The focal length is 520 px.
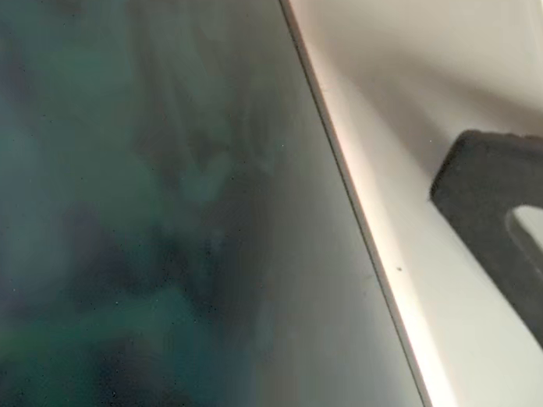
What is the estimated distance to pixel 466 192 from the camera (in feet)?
0.340

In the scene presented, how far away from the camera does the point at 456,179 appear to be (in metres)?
0.104

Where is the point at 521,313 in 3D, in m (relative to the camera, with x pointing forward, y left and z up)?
(0.104, -0.052, -0.021)

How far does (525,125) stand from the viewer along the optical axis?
0.109 meters

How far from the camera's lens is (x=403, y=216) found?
14.7cm

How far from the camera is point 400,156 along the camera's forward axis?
0.138m

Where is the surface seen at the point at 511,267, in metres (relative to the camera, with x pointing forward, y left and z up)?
(0.102, -0.049, -0.012)

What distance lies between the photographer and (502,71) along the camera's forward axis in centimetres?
10.7

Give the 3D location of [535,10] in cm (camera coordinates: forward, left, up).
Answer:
(9.7, -5.2, 3.6)

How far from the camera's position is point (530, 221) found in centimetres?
10.4

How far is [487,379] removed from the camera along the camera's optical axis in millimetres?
148

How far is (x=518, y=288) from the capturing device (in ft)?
0.337
